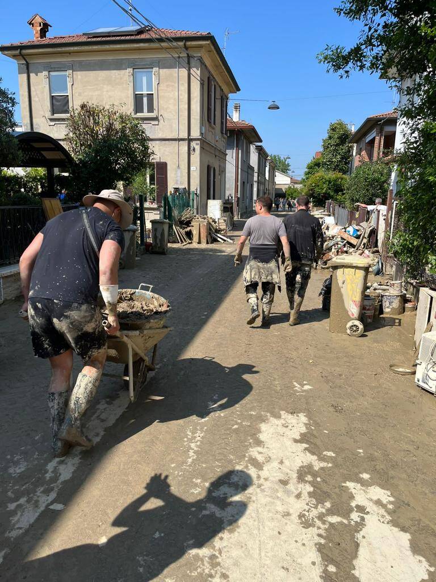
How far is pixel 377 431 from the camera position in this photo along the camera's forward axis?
12.1 feet

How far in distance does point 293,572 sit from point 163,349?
138 inches

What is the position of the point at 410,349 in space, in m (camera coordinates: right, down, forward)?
(2.60, 0.79, 5.77)

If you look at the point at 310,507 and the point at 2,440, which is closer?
the point at 310,507

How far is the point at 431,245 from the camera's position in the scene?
5410 millimetres

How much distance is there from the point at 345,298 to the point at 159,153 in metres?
15.3

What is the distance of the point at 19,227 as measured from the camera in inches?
326

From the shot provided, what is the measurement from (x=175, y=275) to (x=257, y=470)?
8.03m

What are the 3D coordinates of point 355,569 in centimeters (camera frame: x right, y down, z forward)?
(74, 149, 229)

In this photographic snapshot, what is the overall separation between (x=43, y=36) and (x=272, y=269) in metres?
21.2

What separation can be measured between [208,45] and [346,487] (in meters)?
19.6

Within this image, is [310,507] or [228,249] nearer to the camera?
[310,507]

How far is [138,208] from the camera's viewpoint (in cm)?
1414

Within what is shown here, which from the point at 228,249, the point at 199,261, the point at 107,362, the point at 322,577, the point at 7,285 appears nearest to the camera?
the point at 322,577

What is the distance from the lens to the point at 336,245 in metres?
14.8

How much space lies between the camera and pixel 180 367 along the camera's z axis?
195 inches

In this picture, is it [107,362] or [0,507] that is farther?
[107,362]

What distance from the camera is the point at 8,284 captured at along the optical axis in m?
7.51

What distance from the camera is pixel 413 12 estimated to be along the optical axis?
5090 millimetres

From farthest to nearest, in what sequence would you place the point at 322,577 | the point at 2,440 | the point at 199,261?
the point at 199,261, the point at 2,440, the point at 322,577

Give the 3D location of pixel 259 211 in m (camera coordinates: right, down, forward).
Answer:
(0.63, -1.21, 6.50)

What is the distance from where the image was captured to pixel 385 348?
580cm

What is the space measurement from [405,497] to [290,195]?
221 ft
